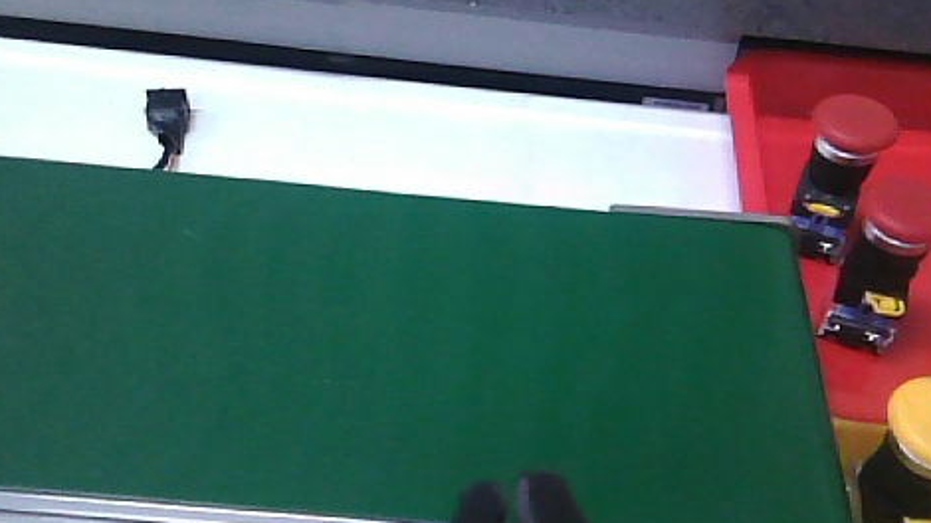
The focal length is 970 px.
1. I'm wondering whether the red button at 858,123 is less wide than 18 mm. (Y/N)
N
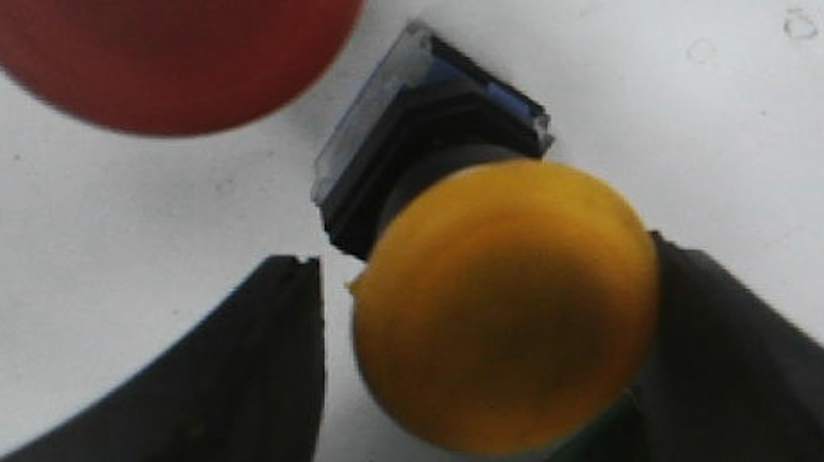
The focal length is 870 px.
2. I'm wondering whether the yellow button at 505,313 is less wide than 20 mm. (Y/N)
N
